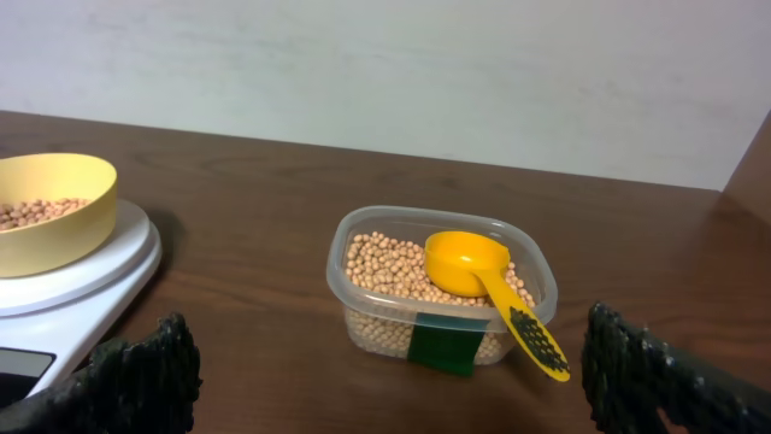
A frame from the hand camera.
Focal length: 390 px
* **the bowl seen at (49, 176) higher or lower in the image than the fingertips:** higher
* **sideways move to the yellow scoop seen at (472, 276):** right: 6.4 centimetres
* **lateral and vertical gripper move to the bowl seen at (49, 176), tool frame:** left: 28.0 centimetres, down: 3.4 centimetres
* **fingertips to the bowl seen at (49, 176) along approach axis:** 23.4 centimetres
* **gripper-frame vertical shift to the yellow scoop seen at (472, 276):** down: 8.4 centimetres
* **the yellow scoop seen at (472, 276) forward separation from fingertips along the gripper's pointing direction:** 16.4 centimetres
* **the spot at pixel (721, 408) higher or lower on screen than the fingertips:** lower
